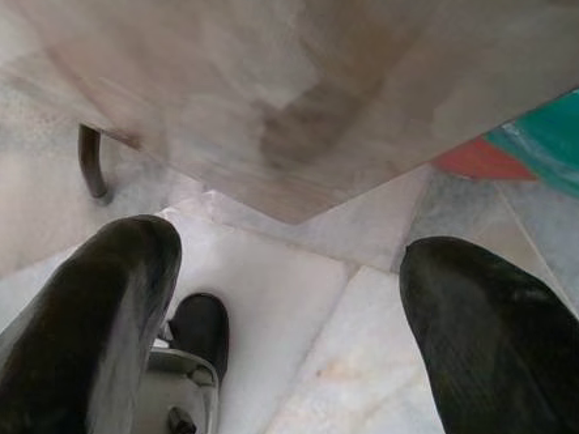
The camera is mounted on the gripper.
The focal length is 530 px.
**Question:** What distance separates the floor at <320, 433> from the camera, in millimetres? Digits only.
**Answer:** 641

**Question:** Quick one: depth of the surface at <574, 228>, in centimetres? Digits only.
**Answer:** 67.4

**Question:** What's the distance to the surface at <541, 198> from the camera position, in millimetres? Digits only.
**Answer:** 670

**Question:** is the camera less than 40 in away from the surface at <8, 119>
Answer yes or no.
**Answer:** Yes

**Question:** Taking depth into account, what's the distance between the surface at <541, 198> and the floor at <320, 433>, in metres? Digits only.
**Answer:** 0.393

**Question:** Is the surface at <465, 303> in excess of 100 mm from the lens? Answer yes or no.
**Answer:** No

